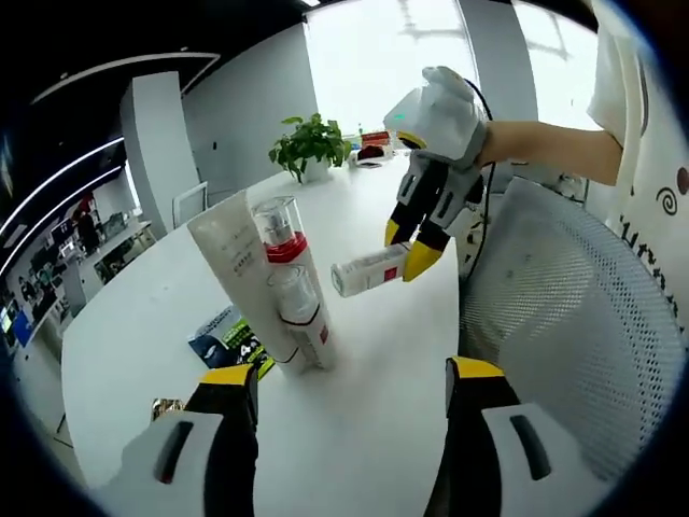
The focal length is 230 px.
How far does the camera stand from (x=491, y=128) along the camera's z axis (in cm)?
15.9

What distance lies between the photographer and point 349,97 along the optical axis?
79.33 inches

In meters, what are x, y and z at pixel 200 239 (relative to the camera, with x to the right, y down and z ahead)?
(-0.093, -0.011, 0.120)

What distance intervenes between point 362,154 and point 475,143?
4.552ft

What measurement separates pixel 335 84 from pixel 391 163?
5.262 feet

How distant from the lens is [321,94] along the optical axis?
6.713 feet

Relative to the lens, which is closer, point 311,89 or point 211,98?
point 311,89

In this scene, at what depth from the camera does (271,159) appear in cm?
96.7

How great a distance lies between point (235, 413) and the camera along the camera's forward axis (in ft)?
0.202

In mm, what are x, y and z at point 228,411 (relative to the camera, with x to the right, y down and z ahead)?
(-44, 56, 60)

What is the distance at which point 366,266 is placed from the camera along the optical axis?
8.31 inches

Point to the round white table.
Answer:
(129, 323)

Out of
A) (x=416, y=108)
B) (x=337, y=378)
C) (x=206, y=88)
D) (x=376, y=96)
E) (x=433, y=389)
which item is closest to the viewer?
(x=416, y=108)

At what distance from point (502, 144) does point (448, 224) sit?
0.101 meters

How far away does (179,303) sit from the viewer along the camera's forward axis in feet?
1.182

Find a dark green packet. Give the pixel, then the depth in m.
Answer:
[231, 340], 0.263 m

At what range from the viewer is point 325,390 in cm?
20.1

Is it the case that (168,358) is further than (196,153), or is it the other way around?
(196,153)

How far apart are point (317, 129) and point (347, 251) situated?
2.516 feet
